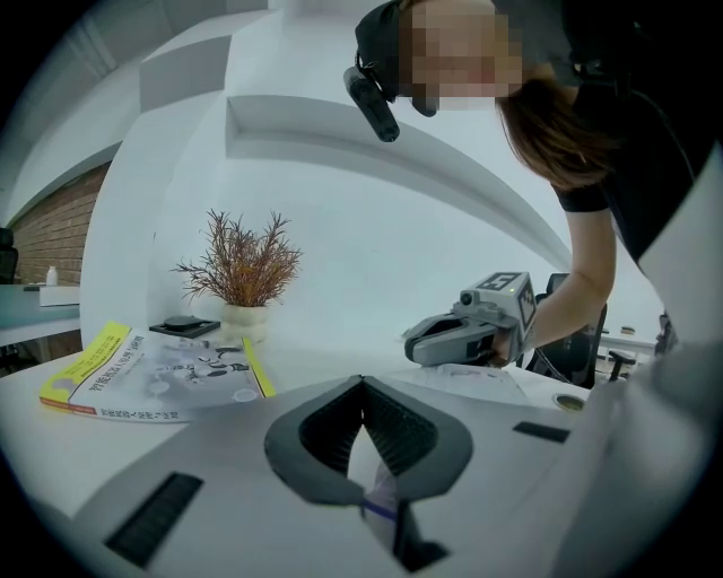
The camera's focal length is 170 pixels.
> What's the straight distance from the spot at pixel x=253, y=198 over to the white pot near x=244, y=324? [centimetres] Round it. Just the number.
44
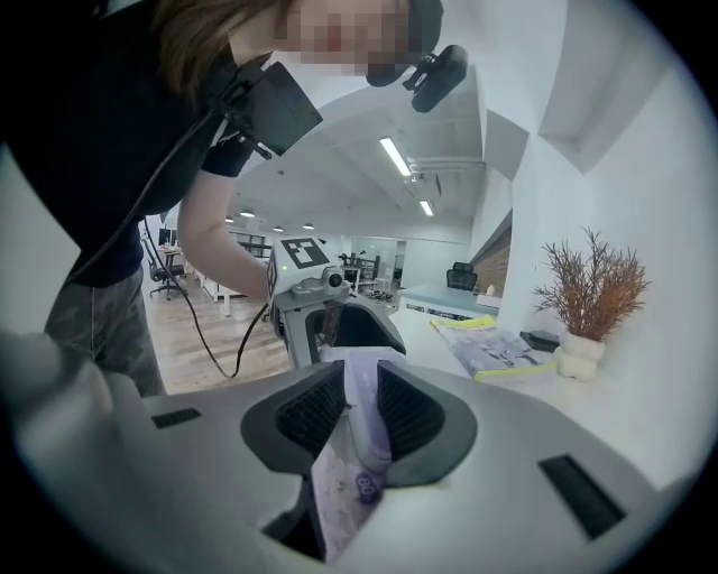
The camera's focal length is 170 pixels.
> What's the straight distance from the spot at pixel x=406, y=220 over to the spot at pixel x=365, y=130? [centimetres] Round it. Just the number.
307
